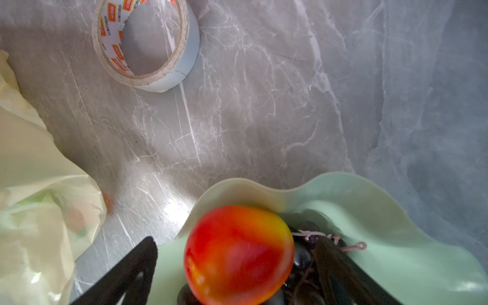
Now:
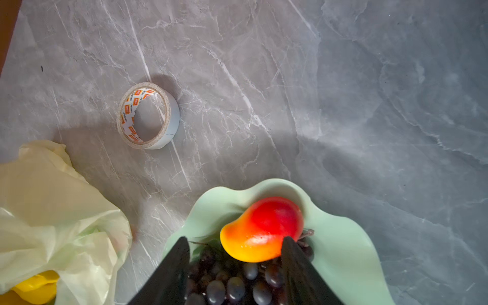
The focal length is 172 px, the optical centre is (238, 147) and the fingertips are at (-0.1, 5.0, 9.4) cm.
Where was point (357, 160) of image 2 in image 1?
[461, 177]
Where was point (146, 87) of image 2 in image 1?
out of view
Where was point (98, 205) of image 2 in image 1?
[51, 164]
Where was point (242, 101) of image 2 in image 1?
[307, 45]
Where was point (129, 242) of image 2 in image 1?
[101, 218]
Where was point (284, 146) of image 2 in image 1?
[356, 132]
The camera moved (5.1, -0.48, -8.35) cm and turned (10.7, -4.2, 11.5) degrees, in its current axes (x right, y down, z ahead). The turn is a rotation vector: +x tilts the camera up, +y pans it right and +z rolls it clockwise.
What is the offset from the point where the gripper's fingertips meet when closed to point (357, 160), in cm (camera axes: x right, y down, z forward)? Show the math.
In image 1: (461, 177)
Lens distortion: small
Without the rotation = (461, 177) rotated by (-10.7, 4.2, -11.5) degrees = (511, 163)
Disparity in x = 511 - 357 = 154 px
Pixels from centre = 511 - 238 = 273 px
Depth = (focal length * move right - pixels from centre * move ahead) / disparity = (172 * 5.1 - 273 * (-8.35)) / 154 = (877.2 - (-2279.55)) / 154 = 3156.75 / 154 = 20.5 cm
Right of the camera ≈ 14.4 cm
Down from the camera ≈ 1.4 cm
Offset = (right, down, depth) - fingertips = (14.4, 1.4, 20.5) - (-0.1, 5.0, 9.4) = (14.5, -3.6, 11.1) cm
Between the fingers? no
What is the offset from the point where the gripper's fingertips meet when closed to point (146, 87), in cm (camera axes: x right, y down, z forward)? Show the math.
In image 1: out of view, so can't triangulate
Estimated depth ≈ 25.3 cm
Right of the camera ≈ -13.6 cm
Down from the camera ≈ -8.3 cm
Offset = (right, down, depth) - fingertips = (-13.6, -8.3, 25.3) - (-0.1, 5.0, 9.4) = (-13.5, -13.3, 15.9) cm
Between the fingers? no
